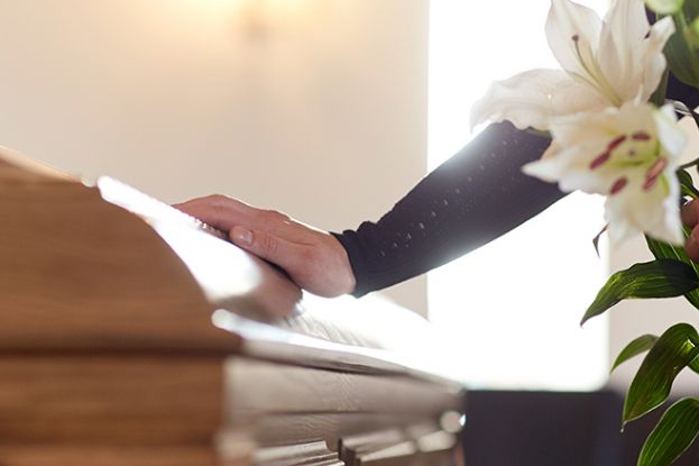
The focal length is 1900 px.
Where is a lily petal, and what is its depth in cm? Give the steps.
Pixel: (534, 99)
Opposite edges: (471, 109), (595, 91)
Apparent size = sqrt((595 - 471)**2 + (109 - 91)**2) = 125 px
Physical size ~ 9.8 cm
Distance = focal length * physical size / apparent size = 1900 * 9.8 / 125 = 149.0 cm
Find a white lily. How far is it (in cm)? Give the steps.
Pixel: (583, 61)
Opposite edges: (471, 124), (669, 18)
Apparent size = sqrt((669 - 471)**2 + (124 - 18)**2) = 225 px
Physical size ~ 17.5 cm
Distance = focal length * physical size / apparent size = 1900 * 17.5 / 225 = 147.8 cm
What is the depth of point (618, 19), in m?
1.456
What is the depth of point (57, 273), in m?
1.235
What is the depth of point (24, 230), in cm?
125.2
